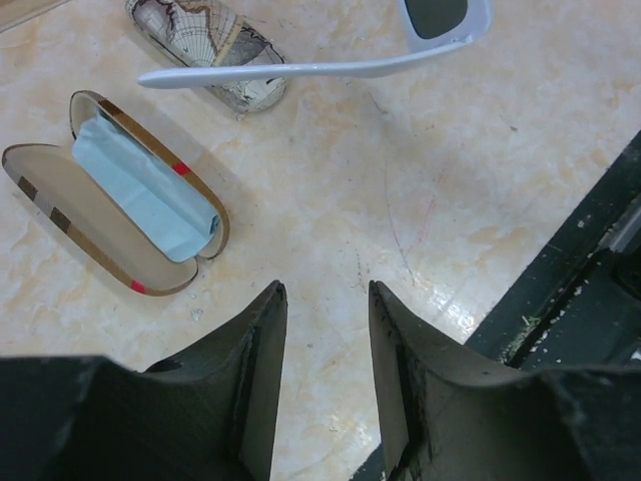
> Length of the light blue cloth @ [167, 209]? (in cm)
13.1 cm
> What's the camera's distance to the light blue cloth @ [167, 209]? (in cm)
30.0 cm
